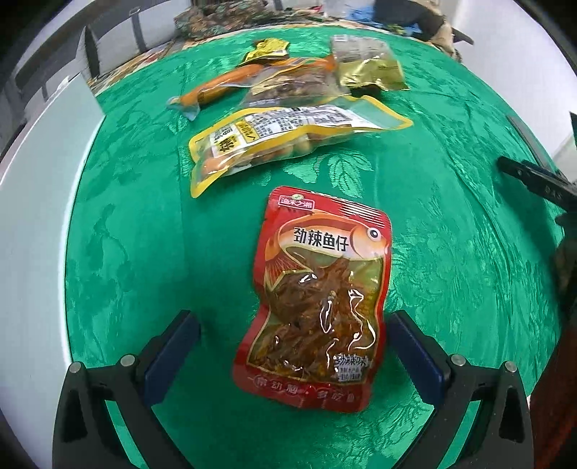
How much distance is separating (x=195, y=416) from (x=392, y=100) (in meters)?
0.318

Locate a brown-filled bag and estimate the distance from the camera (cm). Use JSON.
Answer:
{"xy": [296, 87], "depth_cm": 15.6}

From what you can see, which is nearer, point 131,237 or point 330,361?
point 330,361

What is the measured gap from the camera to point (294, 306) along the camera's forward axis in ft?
0.346

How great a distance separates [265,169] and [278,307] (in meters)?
0.092

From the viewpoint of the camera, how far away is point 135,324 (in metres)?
0.107

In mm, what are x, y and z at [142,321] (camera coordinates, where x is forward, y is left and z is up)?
(108, 90, -45)

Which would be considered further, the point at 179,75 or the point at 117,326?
the point at 179,75

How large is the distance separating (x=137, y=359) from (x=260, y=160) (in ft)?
0.375

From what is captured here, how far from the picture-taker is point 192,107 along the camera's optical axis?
6.54 inches

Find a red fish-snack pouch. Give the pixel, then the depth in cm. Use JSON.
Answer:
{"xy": [317, 299], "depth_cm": 10.5}

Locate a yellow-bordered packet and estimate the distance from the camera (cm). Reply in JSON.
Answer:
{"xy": [285, 141], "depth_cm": 11.5}

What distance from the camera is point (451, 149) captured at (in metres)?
0.160

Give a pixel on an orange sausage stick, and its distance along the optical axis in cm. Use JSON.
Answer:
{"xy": [224, 87], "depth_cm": 16.4}

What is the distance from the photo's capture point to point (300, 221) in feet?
0.392

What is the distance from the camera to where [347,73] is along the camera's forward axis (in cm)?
16.1

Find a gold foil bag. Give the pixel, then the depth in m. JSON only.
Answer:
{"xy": [368, 69], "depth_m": 0.154}

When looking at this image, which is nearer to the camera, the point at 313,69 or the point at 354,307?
the point at 354,307

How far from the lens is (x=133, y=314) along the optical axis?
109 millimetres

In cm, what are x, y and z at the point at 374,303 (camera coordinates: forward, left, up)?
(10.8, -4.3, -2.9)

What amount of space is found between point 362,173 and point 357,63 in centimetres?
13.0

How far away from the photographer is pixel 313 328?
102 millimetres

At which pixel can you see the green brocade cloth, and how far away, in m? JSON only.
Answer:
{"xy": [451, 253], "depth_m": 0.122}
